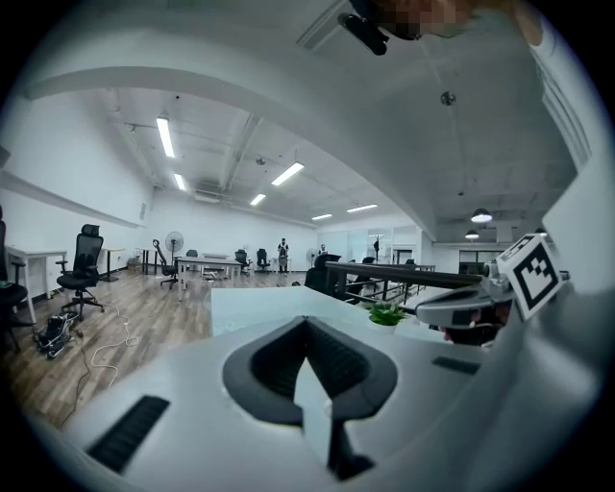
Give a pixel on the plant, and its distance along the optical axis in metres.
<387, 314>, 0.4 metres
From where this photo was taken, how far away is the table at <252, 306>? No need to be exact.
0.7 metres
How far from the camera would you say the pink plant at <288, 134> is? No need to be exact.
can't see any pink plant
Which is nearer to us in this shot, pixel <383, 198> or pixel <252, 163>?
pixel <252, 163>
Is pixel <327, 146> nearer the camera than pixel <253, 251>, or is it the reverse?
pixel <327, 146>
